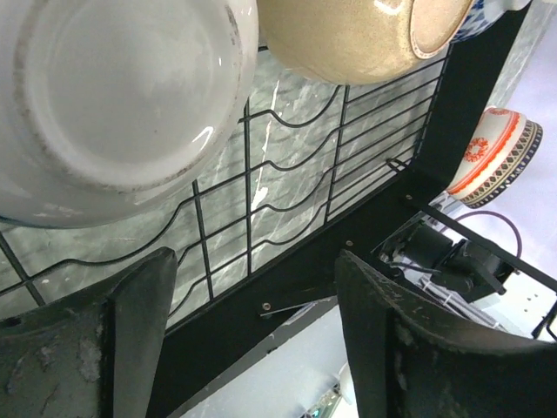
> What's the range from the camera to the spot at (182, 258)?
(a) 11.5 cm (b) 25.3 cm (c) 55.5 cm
b
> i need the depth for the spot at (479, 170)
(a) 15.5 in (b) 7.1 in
a
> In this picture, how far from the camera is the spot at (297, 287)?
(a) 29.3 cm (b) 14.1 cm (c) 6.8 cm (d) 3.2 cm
a
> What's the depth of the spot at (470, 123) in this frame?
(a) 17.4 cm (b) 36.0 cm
b
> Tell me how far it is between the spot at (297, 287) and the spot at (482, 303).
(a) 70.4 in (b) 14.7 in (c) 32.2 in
b
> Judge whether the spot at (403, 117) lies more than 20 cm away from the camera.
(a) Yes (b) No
a
